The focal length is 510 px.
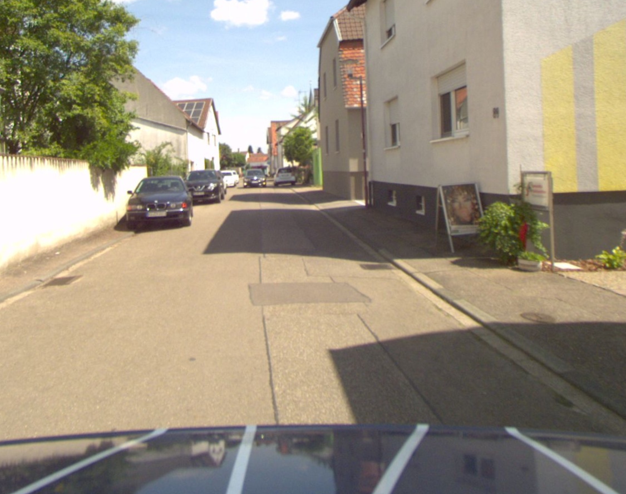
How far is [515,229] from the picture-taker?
24.5 ft

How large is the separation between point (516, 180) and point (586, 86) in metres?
1.67

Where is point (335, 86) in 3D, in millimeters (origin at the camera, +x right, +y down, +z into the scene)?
(947, -7660, 23521)

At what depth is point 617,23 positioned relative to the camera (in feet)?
24.7

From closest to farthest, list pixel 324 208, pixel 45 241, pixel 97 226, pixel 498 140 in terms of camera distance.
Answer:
pixel 498 140 < pixel 45 241 < pixel 97 226 < pixel 324 208

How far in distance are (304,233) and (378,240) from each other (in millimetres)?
2275

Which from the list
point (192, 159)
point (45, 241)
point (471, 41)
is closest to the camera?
point (471, 41)

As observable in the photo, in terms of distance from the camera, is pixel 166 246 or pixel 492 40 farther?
pixel 166 246

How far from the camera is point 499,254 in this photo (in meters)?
7.52

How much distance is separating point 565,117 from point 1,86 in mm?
12441

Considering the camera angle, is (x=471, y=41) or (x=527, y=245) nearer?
(x=527, y=245)

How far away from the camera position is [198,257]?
9594 millimetres

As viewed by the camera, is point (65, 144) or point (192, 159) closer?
point (65, 144)

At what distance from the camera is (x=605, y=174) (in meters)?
7.90

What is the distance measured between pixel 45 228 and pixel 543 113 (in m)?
8.92

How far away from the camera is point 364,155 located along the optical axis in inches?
820

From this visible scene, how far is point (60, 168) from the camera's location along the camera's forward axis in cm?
1014

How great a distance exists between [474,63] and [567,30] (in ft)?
4.83

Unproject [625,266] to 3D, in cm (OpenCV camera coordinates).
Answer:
(444, 21, 811)

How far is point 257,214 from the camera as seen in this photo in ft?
57.8

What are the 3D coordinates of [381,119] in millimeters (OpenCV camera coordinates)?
(1976, -3894, 15289)

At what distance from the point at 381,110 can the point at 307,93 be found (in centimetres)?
2958

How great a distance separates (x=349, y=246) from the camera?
36.6 feet
